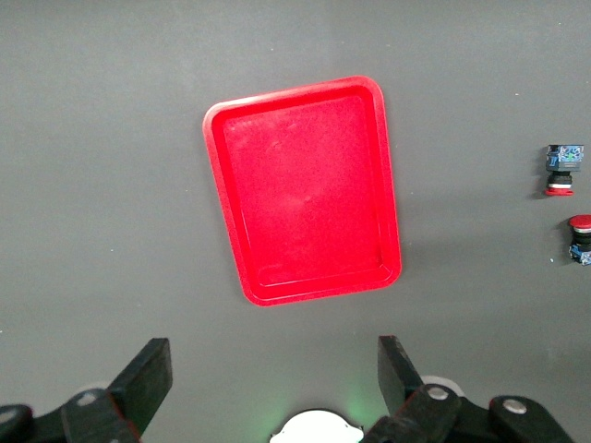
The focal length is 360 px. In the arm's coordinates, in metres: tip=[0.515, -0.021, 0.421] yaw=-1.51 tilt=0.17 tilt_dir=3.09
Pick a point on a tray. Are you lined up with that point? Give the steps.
Tray: pixel (300, 154)
Going straight down, the gripper lands at: (296, 197)
Offset right in the image ≈ 0.008 m
Offset up in the image ≈ 0.068 m
Image right, in the arm's axes = (cos(yaw), sin(yaw)) = (cos(-1.51), sin(-1.51)) = (0.061, -0.998)
Image up, in the arm's axes = (-sin(yaw), cos(yaw)) = (0.998, 0.061)
Move = offset right × image right + offset up × image up = 0.008 × (0.061, -0.998) + 0.068 × (0.998, 0.061) = (0.068, -0.004) m
Goal = tip + move = (0.515, -0.021) + (0.068, -0.004) = (0.583, -0.025) m
Length of the move = √(0.068² + (-0.004)²) = 0.068 m
Lined up (within 0.02 m)? 0.068 ≥ 0.02, so no
